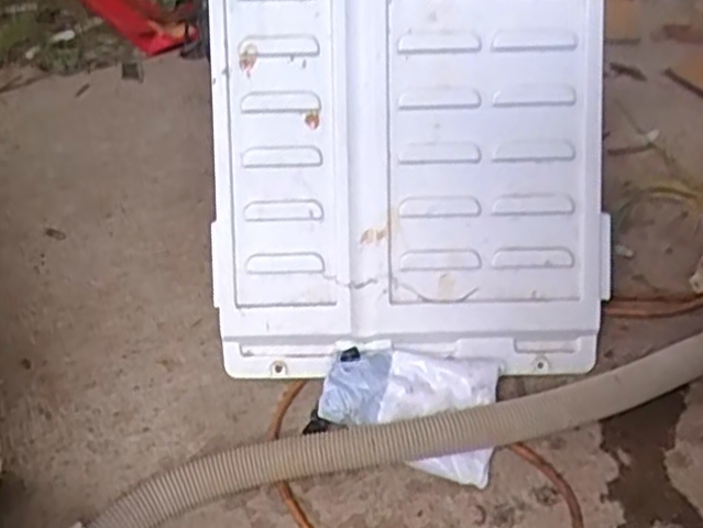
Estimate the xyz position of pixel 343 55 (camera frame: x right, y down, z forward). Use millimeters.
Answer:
(-7, -191, 702)

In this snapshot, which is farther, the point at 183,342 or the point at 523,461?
the point at 183,342

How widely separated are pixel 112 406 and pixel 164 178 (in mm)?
349

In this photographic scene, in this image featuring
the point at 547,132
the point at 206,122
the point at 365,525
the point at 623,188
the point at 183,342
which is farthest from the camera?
the point at 206,122

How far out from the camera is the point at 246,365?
73.1 centimetres

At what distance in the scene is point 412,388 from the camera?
0.69 metres

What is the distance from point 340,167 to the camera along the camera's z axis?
0.71 metres

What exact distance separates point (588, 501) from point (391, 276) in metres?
0.25

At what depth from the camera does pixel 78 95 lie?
45.64 inches

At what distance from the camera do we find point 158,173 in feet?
3.23

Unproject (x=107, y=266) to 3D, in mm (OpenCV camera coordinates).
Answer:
(-281, 3, 873)

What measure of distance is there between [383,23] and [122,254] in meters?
0.41

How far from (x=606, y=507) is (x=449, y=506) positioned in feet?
0.41

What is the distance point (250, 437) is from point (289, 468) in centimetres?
7.3

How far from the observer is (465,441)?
0.65 metres

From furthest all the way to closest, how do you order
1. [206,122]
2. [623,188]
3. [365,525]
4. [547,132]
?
[206,122]
[623,188]
[547,132]
[365,525]

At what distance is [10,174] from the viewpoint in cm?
97.1

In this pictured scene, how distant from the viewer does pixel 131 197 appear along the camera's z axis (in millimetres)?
957

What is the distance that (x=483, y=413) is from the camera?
2.167 feet

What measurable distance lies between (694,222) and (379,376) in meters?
0.42

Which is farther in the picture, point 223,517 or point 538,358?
point 538,358

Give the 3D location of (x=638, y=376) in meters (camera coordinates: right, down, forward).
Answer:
(0.250, 0.098, 0.689)

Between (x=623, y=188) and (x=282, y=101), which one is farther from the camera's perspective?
(x=623, y=188)
